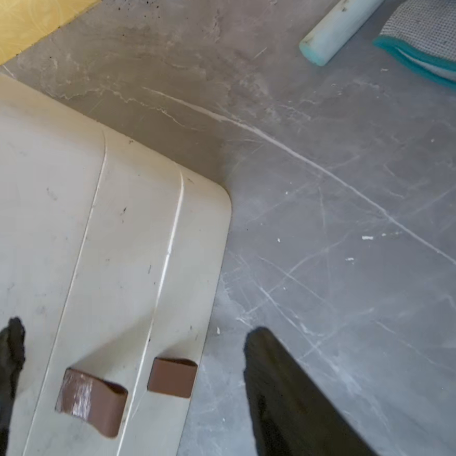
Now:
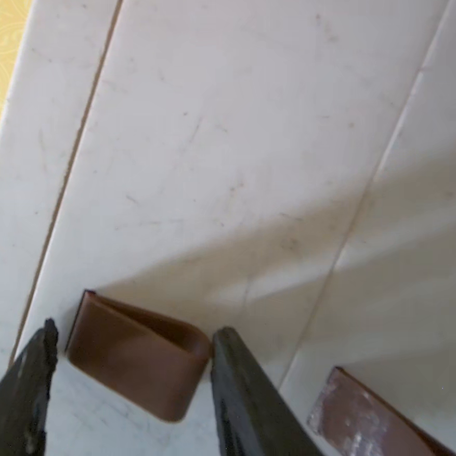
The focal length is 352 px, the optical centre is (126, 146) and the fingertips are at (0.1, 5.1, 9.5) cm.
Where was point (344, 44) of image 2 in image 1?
[60, 200]
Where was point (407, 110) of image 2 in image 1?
[88, 226]
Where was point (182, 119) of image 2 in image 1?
out of view
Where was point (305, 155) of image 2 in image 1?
[45, 260]
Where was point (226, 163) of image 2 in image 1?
[4, 275]
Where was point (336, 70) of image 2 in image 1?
[57, 213]
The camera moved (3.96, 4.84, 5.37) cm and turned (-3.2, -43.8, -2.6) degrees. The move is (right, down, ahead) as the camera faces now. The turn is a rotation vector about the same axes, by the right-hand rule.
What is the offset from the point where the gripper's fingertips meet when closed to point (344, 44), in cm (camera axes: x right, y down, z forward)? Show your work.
In image 1: (60, 200)
Lens distortion: small, but non-square pixels can throw off triangulation
Depth by eye ≈ 8.9 cm
Right of the camera ≈ 5.5 cm
Down from the camera ≈ -2.4 cm
From the fingertips = (right, down, depth) − fingertips = (5.5, -2.4, 8.9) − (0.1, 5.1, 9.5) = (5.4, -7.5, -0.6) cm
Would the fingertips close on that exact spot? no
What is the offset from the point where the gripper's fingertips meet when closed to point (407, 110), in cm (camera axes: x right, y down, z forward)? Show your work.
In image 1: (88, 226)
Lens distortion: small, but non-square pixels can throw off triangulation
Depth by eye ≈ 9.2 cm
Right of the camera = (x − centre x) × depth / focal length = (407 − 126) × 9.2 / 352 = 7.3 cm
Down from the camera = (y − centre y) × depth / focal length = (110 − 146) × 9.2 / 352 = -0.9 cm
From the fingertips = (right, down, depth) − fingertips = (7.3, -0.9, 9.2) − (0.1, 5.1, 9.5) = (7.2, -6.0, -0.3) cm
Would the fingertips close on that exact spot? no
